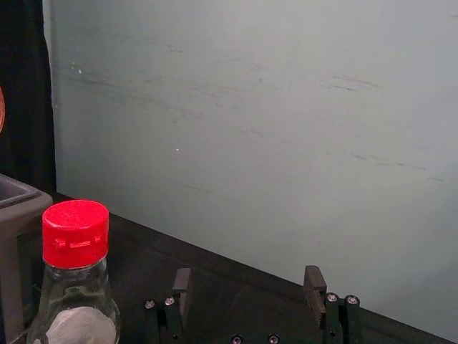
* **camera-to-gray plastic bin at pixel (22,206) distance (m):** 0.150
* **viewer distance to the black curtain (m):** 0.798
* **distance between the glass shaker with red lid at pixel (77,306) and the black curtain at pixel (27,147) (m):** 0.837
